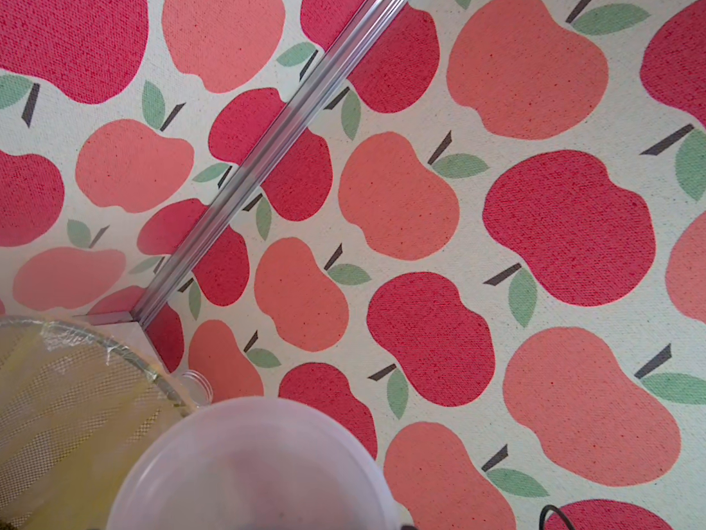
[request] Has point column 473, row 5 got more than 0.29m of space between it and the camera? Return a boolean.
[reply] True
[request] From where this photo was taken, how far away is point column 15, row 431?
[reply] 29.2cm
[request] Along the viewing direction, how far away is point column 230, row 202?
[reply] 73.4cm
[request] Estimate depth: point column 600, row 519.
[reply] 58.3cm
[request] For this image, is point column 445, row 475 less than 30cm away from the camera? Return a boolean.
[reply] False
